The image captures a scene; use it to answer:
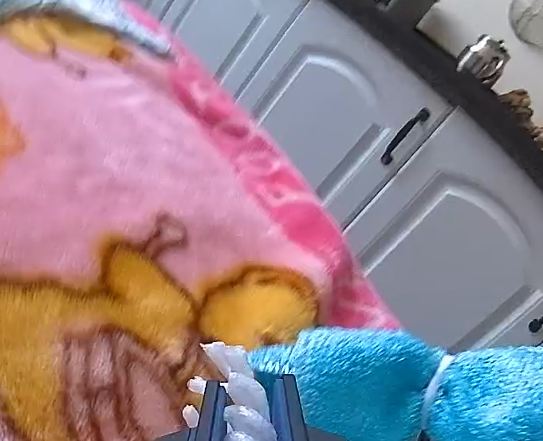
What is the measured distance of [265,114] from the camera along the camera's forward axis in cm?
105.7

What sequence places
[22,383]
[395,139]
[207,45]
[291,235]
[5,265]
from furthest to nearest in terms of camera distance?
[207,45] > [395,139] > [291,235] > [5,265] > [22,383]

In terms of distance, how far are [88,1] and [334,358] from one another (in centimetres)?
47.2

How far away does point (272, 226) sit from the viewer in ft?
1.137

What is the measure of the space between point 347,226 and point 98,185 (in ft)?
2.363

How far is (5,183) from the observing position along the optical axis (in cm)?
21.8

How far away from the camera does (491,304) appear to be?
2.516 feet

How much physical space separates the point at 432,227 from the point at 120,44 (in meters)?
0.609

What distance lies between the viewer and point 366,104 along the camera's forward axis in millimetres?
910

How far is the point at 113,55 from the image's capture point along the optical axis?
16.26 inches

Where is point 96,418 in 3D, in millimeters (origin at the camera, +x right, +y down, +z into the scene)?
(-64, 71, 160)

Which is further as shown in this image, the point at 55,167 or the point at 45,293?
the point at 55,167

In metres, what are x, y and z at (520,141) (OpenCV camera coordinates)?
(0.403, -0.138, 0.721)

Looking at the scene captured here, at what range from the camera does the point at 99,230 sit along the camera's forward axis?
0.237 metres

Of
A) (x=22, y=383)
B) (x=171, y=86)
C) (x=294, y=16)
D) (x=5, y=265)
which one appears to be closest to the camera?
(x=22, y=383)

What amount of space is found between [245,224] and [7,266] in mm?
173

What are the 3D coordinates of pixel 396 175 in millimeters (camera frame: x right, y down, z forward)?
(227, -86, 874)

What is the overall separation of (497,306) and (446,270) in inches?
4.38

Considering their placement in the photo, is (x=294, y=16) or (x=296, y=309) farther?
(x=294, y=16)

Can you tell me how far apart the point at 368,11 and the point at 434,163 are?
323 mm

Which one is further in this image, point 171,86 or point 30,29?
point 171,86

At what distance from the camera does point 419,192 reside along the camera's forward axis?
84.8 centimetres

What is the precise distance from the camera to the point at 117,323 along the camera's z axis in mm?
201
